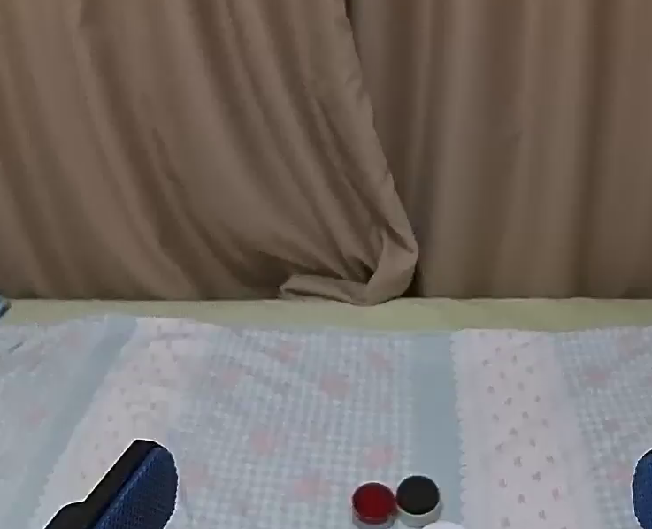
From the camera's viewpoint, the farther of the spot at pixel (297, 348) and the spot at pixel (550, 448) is the spot at pixel (297, 348).
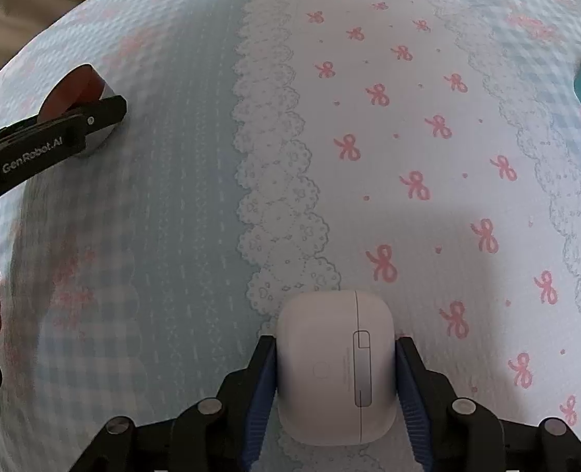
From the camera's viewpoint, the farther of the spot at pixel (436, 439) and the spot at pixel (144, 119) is the spot at pixel (144, 119).
